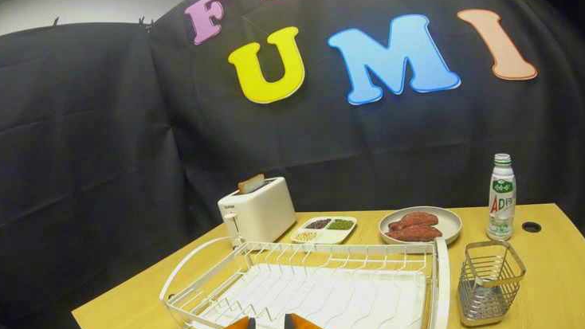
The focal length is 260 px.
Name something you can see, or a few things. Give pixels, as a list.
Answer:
- bottle (500, 196)

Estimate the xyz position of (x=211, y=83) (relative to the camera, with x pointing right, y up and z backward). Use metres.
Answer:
(-0.328, 0.411, -1.032)

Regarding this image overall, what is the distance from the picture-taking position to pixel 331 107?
0.847m

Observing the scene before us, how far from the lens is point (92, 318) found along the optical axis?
1.154 ft

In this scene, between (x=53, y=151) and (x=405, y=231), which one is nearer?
(x=405, y=231)

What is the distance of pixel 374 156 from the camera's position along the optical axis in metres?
0.799

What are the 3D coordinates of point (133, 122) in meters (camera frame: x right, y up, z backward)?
(-0.686, 0.251, -0.997)

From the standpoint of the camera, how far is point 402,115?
737mm

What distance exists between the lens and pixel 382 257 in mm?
469

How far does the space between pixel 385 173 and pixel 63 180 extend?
1.149 metres

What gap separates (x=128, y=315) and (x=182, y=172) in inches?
34.50

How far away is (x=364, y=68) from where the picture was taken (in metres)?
0.772

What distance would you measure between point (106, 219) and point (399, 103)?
3.789ft

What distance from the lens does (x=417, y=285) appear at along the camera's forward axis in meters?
0.342

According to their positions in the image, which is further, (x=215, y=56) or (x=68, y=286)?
(x=215, y=56)

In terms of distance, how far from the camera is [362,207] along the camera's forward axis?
836mm

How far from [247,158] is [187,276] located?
1.955 feet
